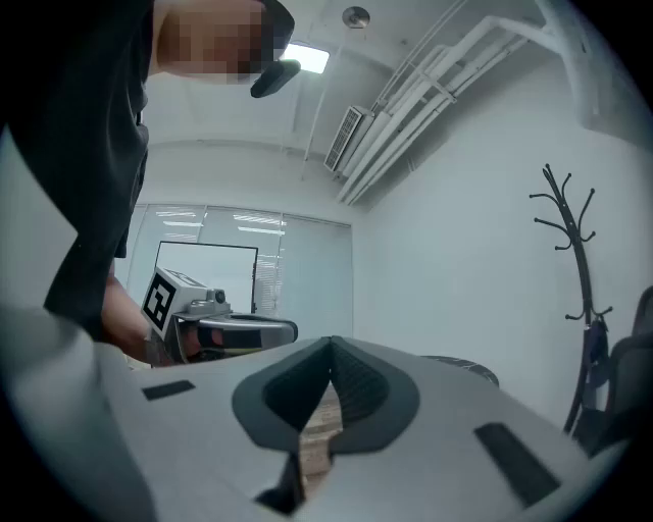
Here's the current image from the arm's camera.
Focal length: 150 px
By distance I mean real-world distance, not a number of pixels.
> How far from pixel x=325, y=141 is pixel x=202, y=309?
~2.656 m
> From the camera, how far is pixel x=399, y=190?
~1.822 m
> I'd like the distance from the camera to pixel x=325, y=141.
~2.006 m
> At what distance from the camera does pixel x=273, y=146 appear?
~2.189 m
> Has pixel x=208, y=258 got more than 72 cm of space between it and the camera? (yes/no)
yes
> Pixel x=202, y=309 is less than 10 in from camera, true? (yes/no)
yes
